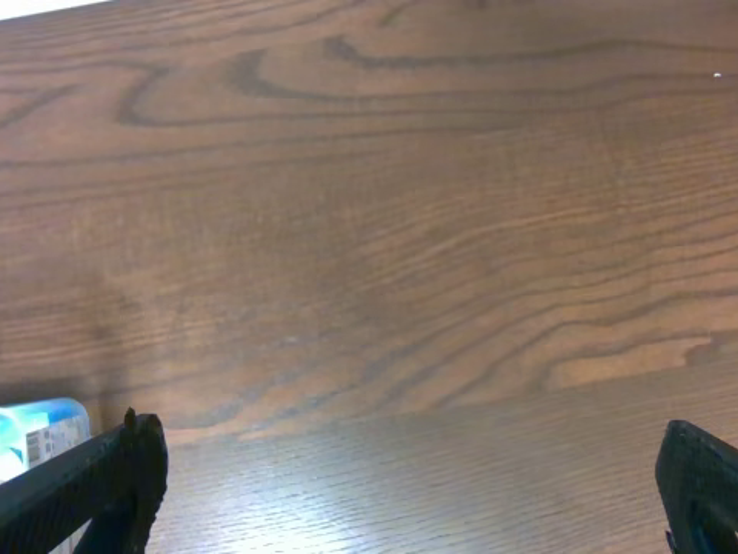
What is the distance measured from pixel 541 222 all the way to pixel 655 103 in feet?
0.402

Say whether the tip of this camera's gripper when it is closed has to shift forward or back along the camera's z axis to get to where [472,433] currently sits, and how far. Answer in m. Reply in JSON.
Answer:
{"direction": "forward", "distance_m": 0.251}

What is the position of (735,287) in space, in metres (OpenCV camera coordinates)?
(0.259, 0.007, 0.330)

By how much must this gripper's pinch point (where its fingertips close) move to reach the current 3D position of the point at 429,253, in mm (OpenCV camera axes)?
(37, -52, 265)

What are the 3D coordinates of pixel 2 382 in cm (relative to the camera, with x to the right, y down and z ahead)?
(-27.3, 7.9, 39.4)

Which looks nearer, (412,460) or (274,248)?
(412,460)

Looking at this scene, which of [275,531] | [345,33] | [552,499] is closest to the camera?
[552,499]

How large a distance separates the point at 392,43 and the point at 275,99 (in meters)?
0.098

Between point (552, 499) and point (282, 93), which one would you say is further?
point (282, 93)

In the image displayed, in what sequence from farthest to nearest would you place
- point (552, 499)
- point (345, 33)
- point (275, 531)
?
point (345, 33), point (275, 531), point (552, 499)

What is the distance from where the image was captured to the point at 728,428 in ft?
1.062

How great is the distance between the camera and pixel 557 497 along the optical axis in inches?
13.20

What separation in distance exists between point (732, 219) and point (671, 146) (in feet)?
0.222

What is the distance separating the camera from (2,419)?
0.348 m

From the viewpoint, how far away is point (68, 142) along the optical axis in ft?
1.323

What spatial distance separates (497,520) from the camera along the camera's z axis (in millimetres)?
339

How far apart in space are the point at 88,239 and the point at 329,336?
20.0 centimetres

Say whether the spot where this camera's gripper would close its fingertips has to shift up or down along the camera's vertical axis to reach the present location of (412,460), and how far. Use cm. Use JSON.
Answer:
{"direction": "down", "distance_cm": 9.5}

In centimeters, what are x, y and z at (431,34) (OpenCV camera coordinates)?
(4.8, -18.3, 37.3)

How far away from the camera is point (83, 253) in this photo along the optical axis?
394mm

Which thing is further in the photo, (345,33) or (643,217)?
(345,33)

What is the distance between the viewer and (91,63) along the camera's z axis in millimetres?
406

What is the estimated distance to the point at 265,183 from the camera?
38.0 cm

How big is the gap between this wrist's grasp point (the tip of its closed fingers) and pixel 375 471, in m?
0.278

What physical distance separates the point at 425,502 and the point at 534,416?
9.7 centimetres

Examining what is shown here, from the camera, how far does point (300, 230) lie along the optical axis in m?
0.374

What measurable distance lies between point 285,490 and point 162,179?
0.247 metres
